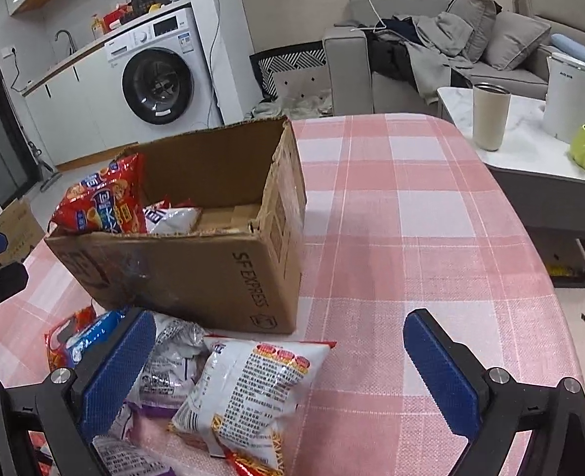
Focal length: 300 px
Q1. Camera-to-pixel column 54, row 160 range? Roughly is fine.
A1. 2.4 m

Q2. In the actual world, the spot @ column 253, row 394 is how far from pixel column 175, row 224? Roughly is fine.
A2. 0.2 m

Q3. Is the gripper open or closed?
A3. It is open.

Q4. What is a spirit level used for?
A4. It is used to check whether a surface is perfectly horizontal or vertical.

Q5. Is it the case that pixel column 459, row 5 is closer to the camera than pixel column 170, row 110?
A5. Yes

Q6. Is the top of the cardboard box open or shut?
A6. It is open.

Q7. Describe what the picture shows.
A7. A gripper with blue-padded fingers reaches over a table with a pink checked cloth, where snack packets lie in and beside a cardboard box, with a washing machine and a grey sofa behind.

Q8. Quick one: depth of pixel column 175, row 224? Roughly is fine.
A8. 0.3 m

